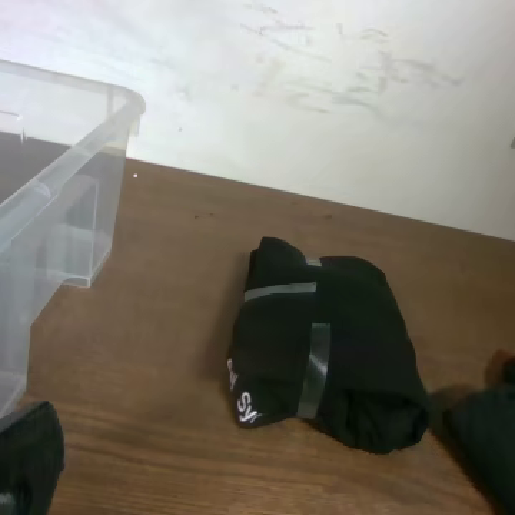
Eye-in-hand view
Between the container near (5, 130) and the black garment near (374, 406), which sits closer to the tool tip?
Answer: The black garment
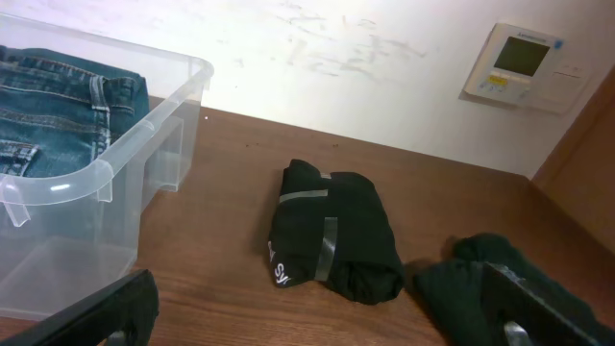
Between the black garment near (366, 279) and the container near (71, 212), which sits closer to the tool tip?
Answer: The container
